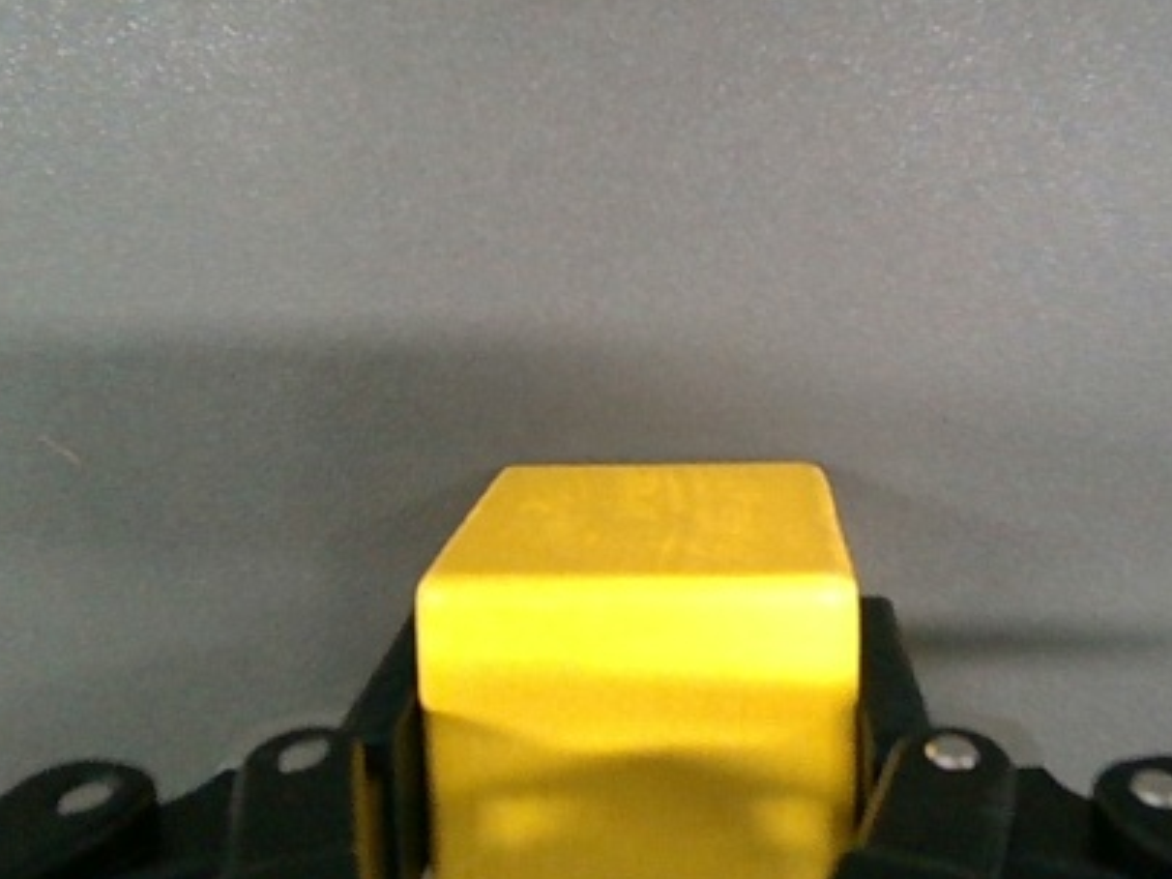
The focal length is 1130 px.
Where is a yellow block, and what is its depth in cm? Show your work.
Position in the image: (633, 630)
Edge pixels: (427, 715), (854, 715)
Span in pixels = 854 - 427 = 427 px
Physical span: about 4.7 cm
Depth = focal length * physical span / span in pixels = 1130 * 4.7 / 427 = 12.4 cm
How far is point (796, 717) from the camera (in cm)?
12.4
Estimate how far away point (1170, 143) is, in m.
0.173
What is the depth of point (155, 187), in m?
0.169
